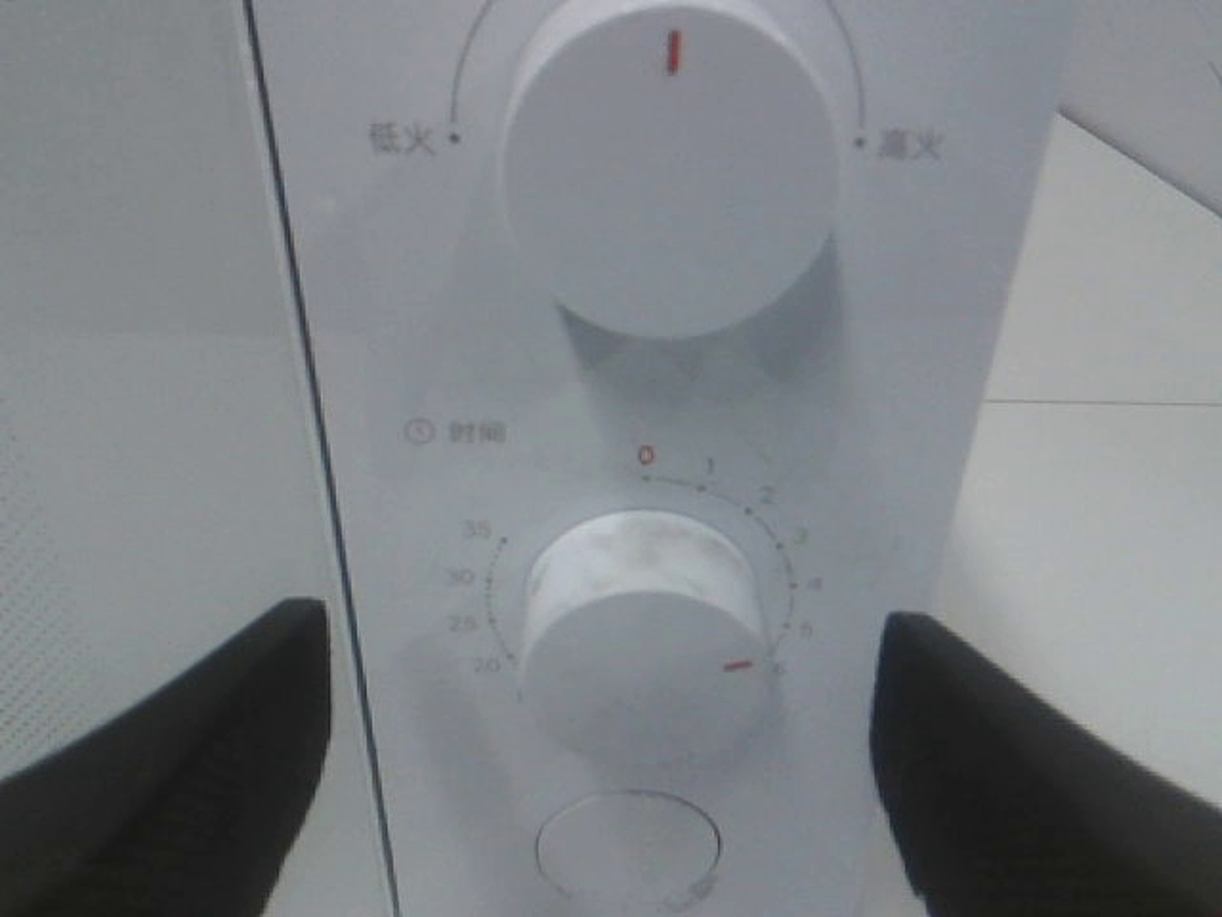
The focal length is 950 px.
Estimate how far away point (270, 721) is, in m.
0.096
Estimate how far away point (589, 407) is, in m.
0.129
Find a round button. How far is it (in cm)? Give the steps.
Pixel: (631, 849)
Edges: (537, 838), (719, 859)
Apparent span = √((719 − 537)² + (859 − 838)²) = 183 px
Actual span ≈ 3.6 cm
Depth = focal length × actual span ÷ apparent span = 950 × 3.6 ÷ 183 = 18.7 cm
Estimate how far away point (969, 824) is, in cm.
9.7
